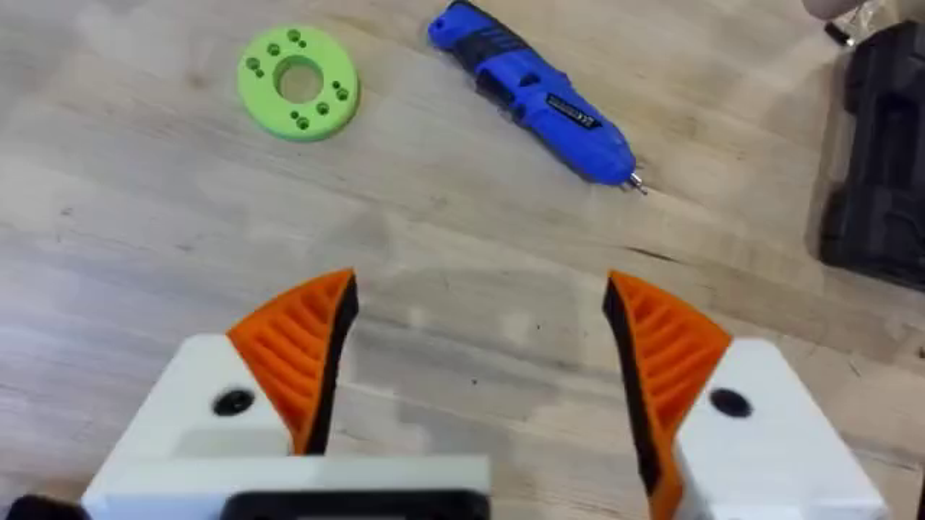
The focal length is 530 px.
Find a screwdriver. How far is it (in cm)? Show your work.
Location: (538, 93)
Edge pixels: (520, 124), (564, 73)
Span in the image = √((564 - 520)² + (124 - 73)²) = 67 px
Actual span ≈ 5.7 cm
Depth = focal length · actual span / span in the image = 530 · 5.7 / 67 = 45.1 cm
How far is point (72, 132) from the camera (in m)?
0.412
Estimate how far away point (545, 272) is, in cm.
48.2
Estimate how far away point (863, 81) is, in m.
0.532
